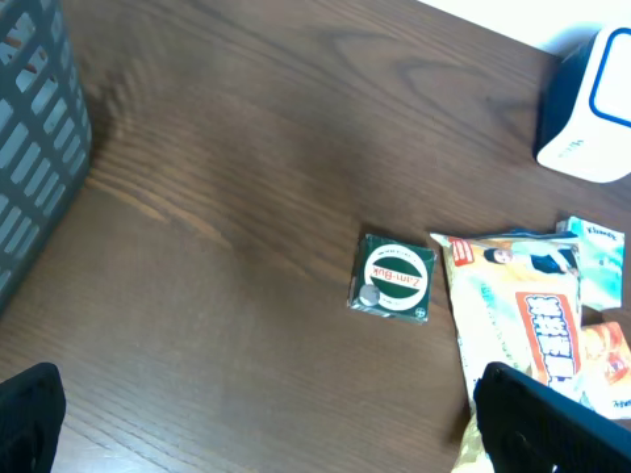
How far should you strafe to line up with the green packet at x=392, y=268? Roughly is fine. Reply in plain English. 11 cm to the right to line up with the green packet at x=392, y=268.
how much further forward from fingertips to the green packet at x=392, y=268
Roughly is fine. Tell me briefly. Roughly 24 cm.
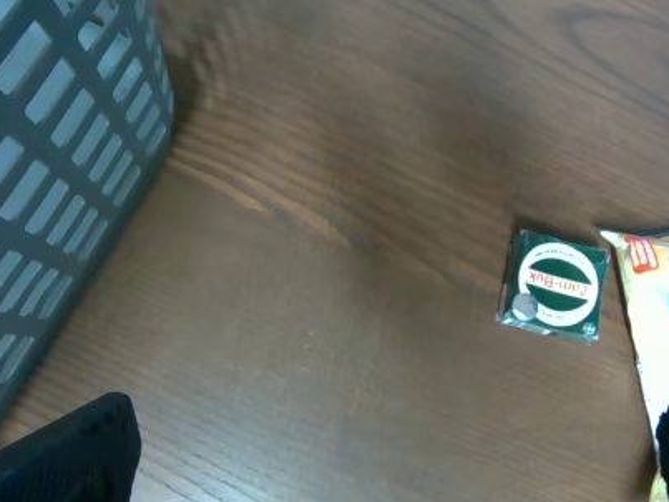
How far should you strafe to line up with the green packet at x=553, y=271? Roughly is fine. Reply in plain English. 11 cm to the right to line up with the green packet at x=553, y=271.
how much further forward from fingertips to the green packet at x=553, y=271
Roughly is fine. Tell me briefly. Roughly 24 cm.
